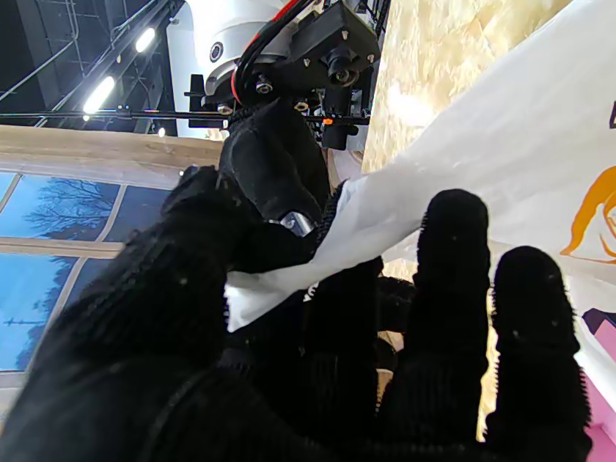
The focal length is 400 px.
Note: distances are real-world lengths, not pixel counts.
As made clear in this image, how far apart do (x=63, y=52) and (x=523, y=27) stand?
524.2 cm

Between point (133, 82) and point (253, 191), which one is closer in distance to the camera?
point (253, 191)

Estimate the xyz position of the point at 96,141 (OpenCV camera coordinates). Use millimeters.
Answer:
(-576, -242, 1094)

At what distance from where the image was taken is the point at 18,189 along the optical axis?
0.86 m

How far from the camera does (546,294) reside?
103mm

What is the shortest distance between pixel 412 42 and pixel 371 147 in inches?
9.73

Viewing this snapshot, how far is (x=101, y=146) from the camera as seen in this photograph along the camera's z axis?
3.536 feet

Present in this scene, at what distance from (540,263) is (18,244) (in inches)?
32.19

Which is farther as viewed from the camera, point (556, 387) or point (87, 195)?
point (87, 195)

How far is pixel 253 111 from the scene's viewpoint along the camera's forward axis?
9.78 inches

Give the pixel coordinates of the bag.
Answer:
(543,132)

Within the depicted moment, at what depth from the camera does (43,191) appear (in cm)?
87.7

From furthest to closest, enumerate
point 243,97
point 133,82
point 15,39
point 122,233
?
point 133,82 > point 15,39 > point 122,233 > point 243,97

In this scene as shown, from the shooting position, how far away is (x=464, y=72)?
1.656 ft

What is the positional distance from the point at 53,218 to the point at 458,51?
79.0 cm

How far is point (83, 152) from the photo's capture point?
103.9cm

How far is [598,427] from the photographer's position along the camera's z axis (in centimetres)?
29.0

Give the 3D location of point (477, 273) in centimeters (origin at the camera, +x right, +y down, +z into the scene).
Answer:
(4.5, 1.1, 10.5)
